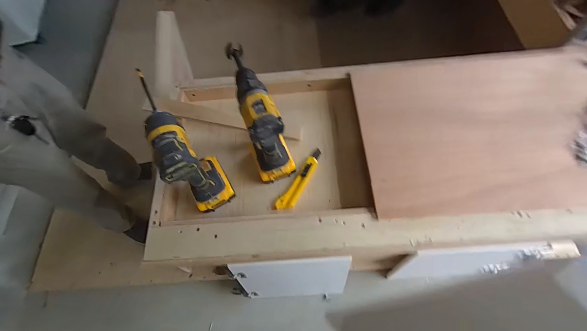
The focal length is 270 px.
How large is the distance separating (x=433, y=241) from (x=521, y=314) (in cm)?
27.6

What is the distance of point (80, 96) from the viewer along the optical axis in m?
1.742

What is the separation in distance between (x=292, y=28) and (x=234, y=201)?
4.786 feet

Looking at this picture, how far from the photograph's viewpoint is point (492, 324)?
60.1 cm

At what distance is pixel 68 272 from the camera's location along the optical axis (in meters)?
1.307

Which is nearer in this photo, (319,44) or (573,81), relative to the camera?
(573,81)

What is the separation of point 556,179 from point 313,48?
150.7 cm

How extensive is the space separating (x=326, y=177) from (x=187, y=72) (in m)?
0.758

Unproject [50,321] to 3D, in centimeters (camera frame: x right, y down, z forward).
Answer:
(-112.8, 72.3, 127.7)

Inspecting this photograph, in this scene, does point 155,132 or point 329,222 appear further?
point 329,222

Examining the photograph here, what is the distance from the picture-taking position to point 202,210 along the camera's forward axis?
0.579 meters

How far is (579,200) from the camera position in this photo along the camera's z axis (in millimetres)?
529

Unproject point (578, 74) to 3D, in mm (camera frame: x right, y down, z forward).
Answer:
(659, -211, 634)

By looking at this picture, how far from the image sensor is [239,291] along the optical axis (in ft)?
3.997

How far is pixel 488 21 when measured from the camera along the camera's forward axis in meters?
1.046

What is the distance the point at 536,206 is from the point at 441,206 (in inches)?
6.86

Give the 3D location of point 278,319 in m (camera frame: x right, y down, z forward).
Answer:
(-0.068, 0.695, 1.236)

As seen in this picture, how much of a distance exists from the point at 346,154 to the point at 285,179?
15.8 centimetres

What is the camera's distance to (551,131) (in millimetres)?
567

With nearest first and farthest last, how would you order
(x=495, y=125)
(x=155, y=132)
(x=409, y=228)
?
1. (x=155, y=132)
2. (x=409, y=228)
3. (x=495, y=125)

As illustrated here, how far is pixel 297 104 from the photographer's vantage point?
0.711 meters

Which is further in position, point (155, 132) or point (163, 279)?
point (163, 279)

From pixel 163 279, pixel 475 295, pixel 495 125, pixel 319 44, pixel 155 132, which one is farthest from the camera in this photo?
pixel 319 44
